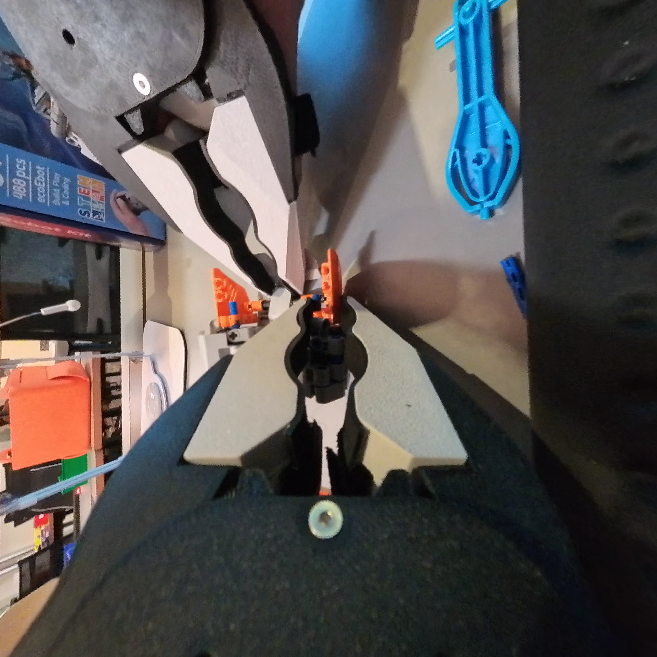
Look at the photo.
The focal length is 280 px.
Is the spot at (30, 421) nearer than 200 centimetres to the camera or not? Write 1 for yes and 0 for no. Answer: 1
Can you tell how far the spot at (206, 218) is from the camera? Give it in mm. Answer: 140 millimetres, roughly.
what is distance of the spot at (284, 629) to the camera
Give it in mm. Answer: Its depth is about 38 millimetres.
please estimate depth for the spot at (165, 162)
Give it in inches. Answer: Looks like 4.7 inches.
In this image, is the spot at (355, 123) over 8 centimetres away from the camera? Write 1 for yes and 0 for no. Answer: 1
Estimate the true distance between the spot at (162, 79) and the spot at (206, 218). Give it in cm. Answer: Around 5.3 centimetres, point to point.
